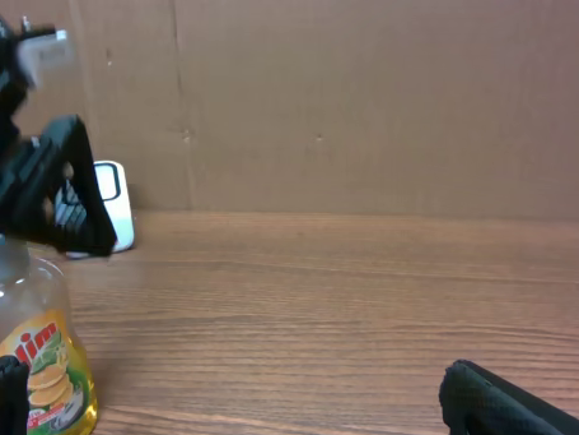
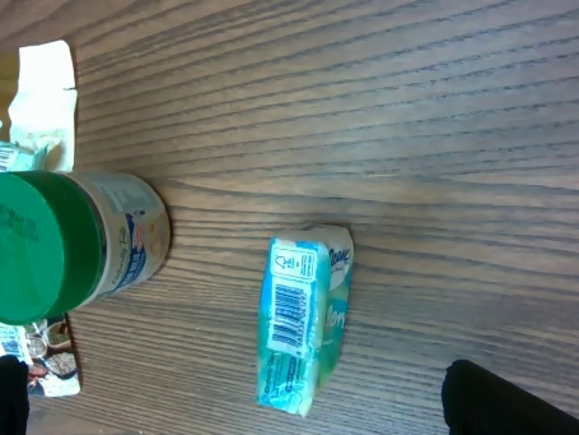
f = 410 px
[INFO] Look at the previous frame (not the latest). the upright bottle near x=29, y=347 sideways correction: left 12.3 cm
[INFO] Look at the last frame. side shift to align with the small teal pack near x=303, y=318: right 2.3 cm
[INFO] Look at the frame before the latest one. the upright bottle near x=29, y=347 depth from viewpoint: 23.3 cm
